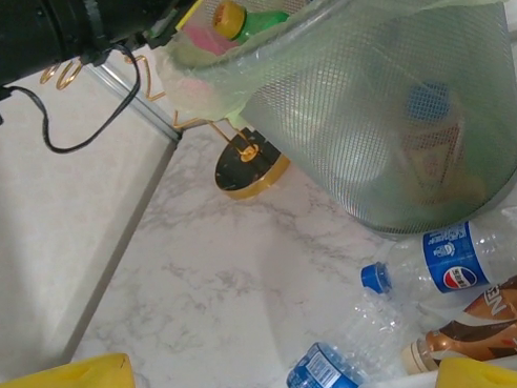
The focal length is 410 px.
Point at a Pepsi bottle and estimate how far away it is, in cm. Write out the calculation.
Pixel: (461, 262)
Opposite edges: (441, 230), (460, 291)
Apparent size = √((460 - 441)² + (291 - 230)²) = 64 px
Real size ≈ 5.4 cm
Distance from the camera = focal length · real size / apparent size = 410 · 5.4 / 64 = 34.6 cm
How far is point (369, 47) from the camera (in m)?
0.25
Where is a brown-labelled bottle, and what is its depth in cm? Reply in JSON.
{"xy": [515, 314], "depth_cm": 29.8}
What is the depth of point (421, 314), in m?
0.40
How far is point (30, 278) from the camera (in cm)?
73.4
